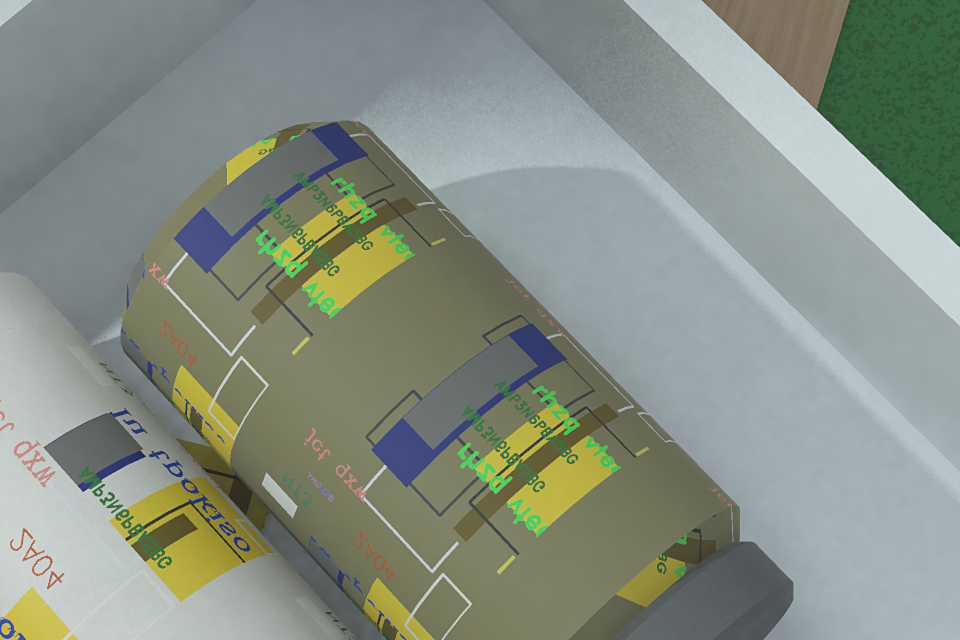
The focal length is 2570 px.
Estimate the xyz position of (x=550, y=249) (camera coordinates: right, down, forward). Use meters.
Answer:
(0.016, -0.016, 0.572)

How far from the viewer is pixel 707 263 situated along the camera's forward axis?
0.57 meters

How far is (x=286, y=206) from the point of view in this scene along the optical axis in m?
0.50

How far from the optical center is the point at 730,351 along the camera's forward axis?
563 mm

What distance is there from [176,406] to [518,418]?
0.08 m

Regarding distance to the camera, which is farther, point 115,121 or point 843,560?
point 115,121

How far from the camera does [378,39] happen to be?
589 mm

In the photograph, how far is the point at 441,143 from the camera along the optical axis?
0.58 m

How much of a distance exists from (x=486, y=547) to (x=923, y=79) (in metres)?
0.17

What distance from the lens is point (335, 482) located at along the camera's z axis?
495 millimetres

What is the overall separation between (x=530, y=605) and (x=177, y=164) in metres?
0.16

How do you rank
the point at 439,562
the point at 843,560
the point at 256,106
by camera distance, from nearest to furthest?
1. the point at 439,562
2. the point at 843,560
3. the point at 256,106

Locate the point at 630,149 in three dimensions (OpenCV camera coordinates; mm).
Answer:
(34, -38, 578)

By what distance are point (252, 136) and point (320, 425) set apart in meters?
0.11

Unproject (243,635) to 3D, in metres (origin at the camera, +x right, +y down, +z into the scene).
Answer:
(-0.045, 0.060, 0.486)

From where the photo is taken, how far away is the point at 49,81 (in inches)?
21.57

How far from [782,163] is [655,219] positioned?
73 millimetres

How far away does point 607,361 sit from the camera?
1.848 ft

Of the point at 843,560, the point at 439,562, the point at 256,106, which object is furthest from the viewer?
the point at 256,106

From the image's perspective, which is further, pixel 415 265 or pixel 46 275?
pixel 46 275

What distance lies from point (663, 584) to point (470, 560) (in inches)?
1.44

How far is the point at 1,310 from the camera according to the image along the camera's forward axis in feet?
1.68
